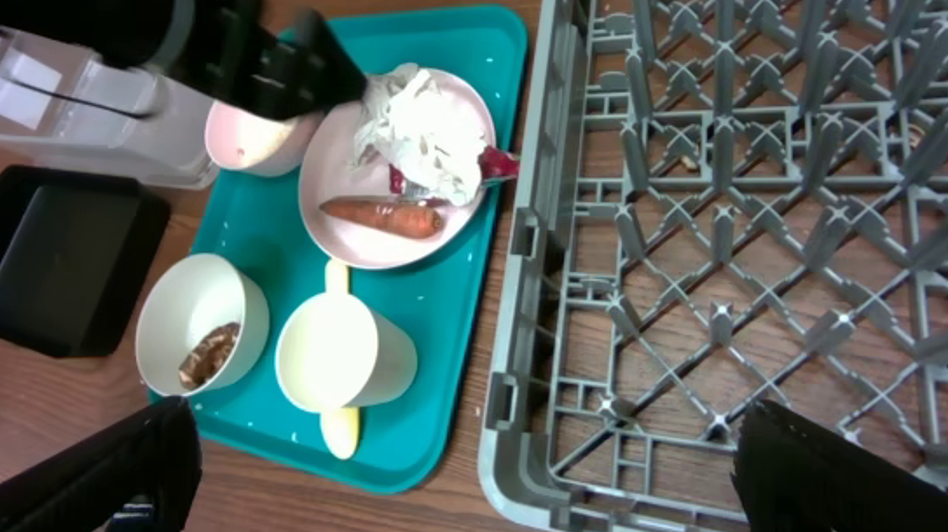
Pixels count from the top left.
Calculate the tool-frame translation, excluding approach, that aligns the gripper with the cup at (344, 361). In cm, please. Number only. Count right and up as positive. [-8.1, -16.7]
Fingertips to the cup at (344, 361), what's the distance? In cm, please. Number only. 29.3
